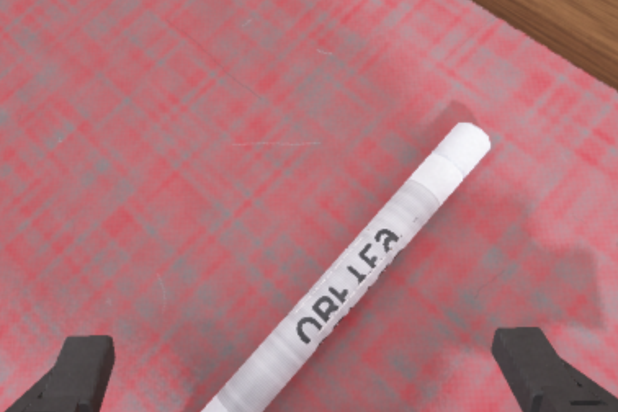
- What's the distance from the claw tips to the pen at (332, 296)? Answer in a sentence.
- From the end effector fingertips to the pen at (332, 296) it is 1.6 cm.
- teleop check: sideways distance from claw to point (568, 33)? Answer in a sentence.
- Lining my fingers up with point (568, 33) takes a sideways move of 13.9 cm to the right.
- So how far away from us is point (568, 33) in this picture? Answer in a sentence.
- The distance from the camera to point (568, 33) is 27.2 cm.
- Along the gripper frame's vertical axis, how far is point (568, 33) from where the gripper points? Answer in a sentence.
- In the end effector frame, the vertical misalignment between the approach axis and point (568, 33) is 3.3 cm up.
